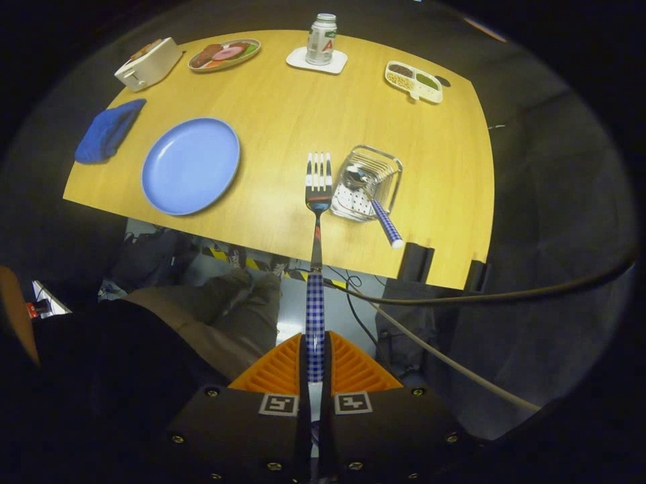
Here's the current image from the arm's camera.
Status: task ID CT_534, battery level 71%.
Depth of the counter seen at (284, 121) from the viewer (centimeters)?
35.5 centimetres

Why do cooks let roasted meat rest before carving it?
Resting lets the juices settle back through the meat, so less runs out when it is cut.

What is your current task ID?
My current task ID is CT_534.

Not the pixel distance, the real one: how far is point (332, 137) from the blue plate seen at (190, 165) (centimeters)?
26.8 centimetres

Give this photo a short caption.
Gripper holding a fork by a table

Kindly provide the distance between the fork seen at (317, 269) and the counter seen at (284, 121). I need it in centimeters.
35.4 centimetres

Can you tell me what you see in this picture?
My gripper is holding a fork with a checkered handle in front of a light wooden table set with a plate, a cloth, a can, a wire basket and some dishes.

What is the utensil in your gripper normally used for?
It is normally used for picking up food and eating it.

